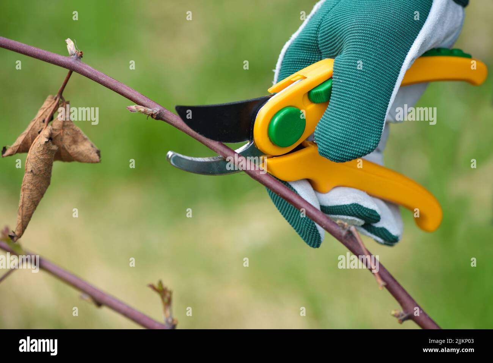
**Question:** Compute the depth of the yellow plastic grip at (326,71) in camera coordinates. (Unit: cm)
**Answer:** Roughly 45.7 cm

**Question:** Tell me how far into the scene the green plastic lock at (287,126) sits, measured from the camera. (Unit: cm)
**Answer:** Roughly 45.3 cm

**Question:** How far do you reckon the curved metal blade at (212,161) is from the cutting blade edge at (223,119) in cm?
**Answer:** Roughly 3.1 cm

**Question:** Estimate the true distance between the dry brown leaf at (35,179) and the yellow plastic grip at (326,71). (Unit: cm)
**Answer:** Roughly 19.2 cm

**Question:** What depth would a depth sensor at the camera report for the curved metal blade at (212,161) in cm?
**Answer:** Roughly 45.6 cm

